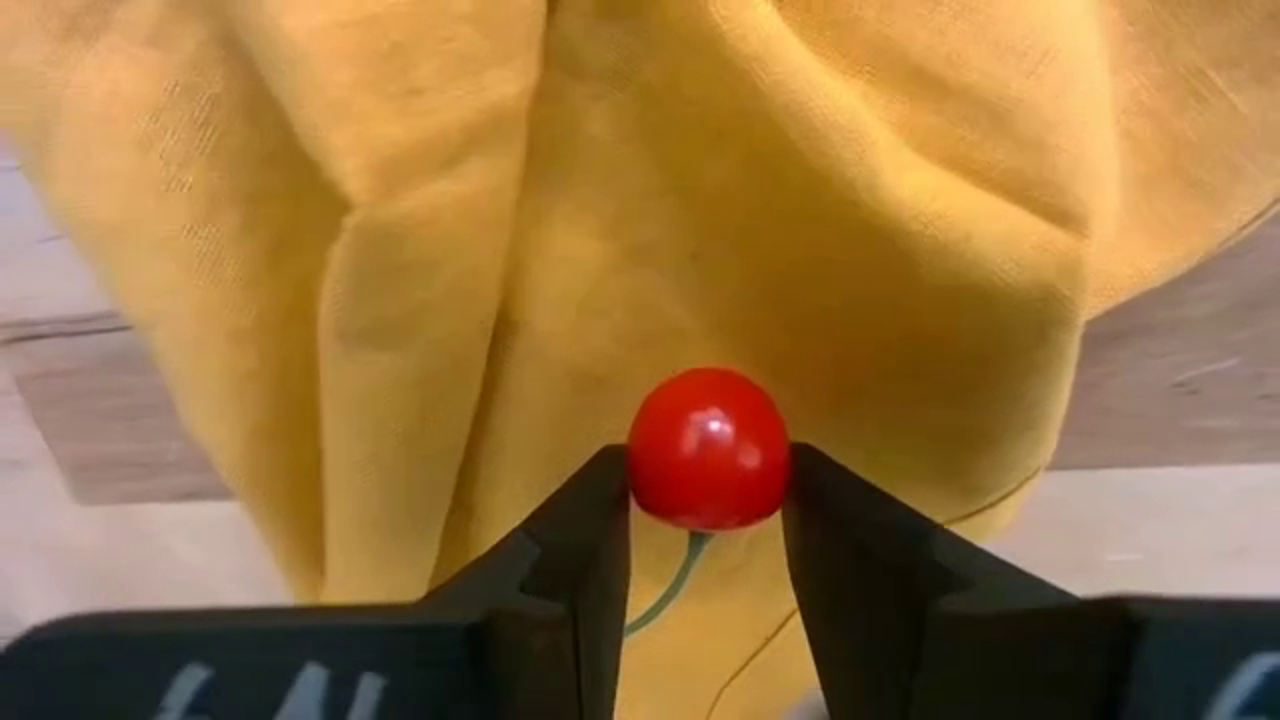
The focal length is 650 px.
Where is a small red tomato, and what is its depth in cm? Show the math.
Pixel: (709, 447)
Opposite edges: (709, 369), (709, 531)
Span in pixels = 531 - 369 = 162 px
True span ≈ 2.4 cm
Depth = focal length × true span / span in pixels = 650 × 2.4 / 162 = 9.6 cm
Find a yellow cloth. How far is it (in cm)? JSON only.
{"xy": [437, 213], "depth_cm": 7.1}
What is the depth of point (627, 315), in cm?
9.9
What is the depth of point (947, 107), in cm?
7.2
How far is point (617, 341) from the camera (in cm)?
10.1
